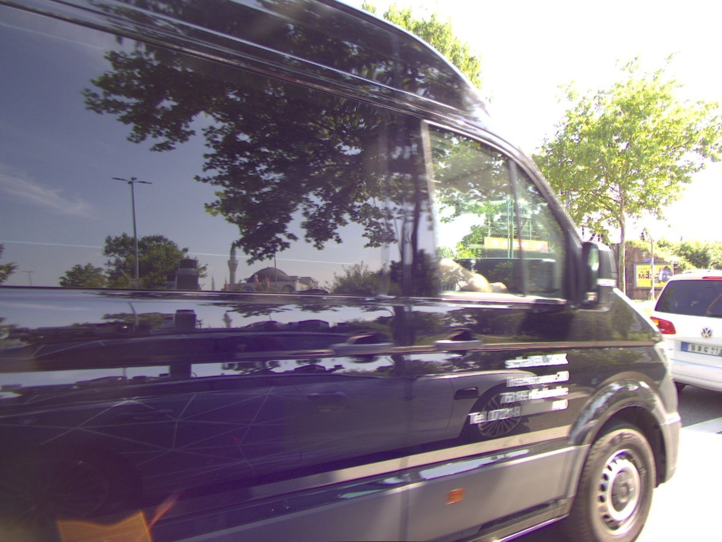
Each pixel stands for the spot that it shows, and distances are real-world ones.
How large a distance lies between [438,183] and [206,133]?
1709 millimetres

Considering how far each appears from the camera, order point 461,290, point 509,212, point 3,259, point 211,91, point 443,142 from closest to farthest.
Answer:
point 3,259 < point 211,91 < point 461,290 < point 509,212 < point 443,142

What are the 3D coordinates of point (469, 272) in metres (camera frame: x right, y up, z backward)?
(0.50, 0.00, -2.02)

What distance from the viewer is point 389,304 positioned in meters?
1.68

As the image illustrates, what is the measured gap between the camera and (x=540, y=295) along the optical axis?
2129 mm

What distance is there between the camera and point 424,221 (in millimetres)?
1750

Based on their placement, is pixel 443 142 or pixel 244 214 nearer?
pixel 244 214

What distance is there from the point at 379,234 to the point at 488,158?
94 cm

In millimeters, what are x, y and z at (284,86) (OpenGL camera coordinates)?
(-270, 630, -1605)

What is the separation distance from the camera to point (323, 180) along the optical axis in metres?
3.34

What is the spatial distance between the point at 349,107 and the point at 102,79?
2.56 feet

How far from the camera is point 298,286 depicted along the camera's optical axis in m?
1.49

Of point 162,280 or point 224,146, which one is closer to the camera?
point 162,280

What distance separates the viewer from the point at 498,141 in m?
2.04

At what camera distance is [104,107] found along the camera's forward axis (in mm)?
1337

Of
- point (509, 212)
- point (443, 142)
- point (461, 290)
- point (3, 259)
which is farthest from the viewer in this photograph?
point (443, 142)

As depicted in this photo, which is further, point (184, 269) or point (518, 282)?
point (518, 282)

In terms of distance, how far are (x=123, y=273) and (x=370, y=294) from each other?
2.57ft

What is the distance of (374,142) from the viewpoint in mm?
1711

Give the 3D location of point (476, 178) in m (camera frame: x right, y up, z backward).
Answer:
(0.67, 0.51, -2.52)

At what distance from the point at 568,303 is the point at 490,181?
2.69ft

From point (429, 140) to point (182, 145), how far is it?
3.88ft

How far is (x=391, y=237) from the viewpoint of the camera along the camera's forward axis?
1669 millimetres
